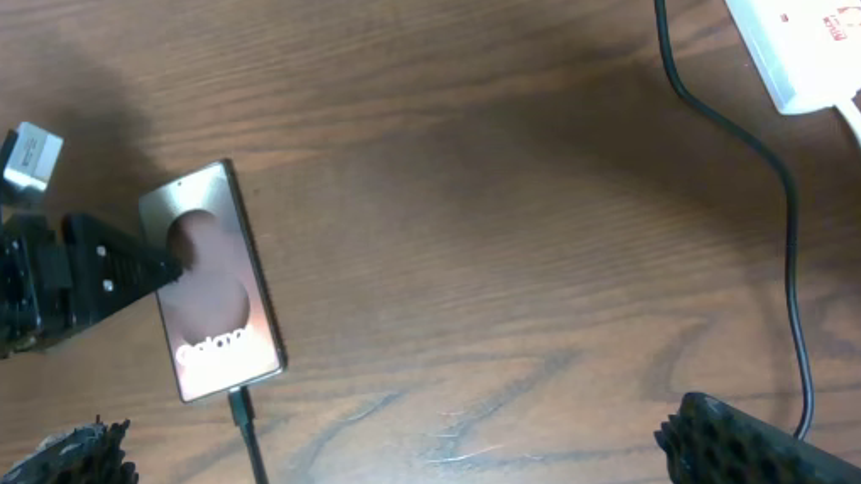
L/R offset to the phone at [219, 320] from the tips? Report lengths in cm. Write numbers in words.
Left by eleven centimetres
What is the forward (approach-axis) distance from the jaw tips to the phone at [219, 320]? Report lengths in cm. Write numbers in words.
Twenty-six centimetres
Using the camera on my hand, how far up or down is the narrow white plastic power strip at [812, 38] from where I point? Report lengths in cm. Write numbers in words.
Up by six centimetres
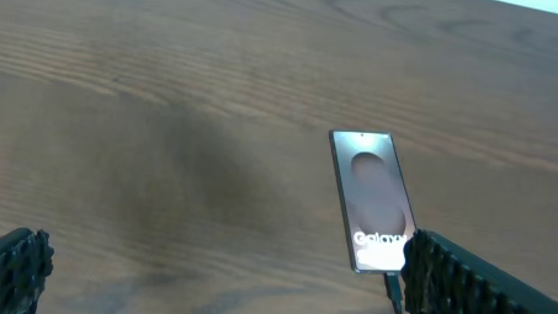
L/R offset to the phone at [373, 192] from the tips? Report lengths in cm. Write numbers in words.
Right by sixteen centimetres
What is the forward (approach-axis) distance from the jaw tips to the phone at [373, 192]? Report lengths in cm. Write numbers in words.
Twenty-nine centimetres
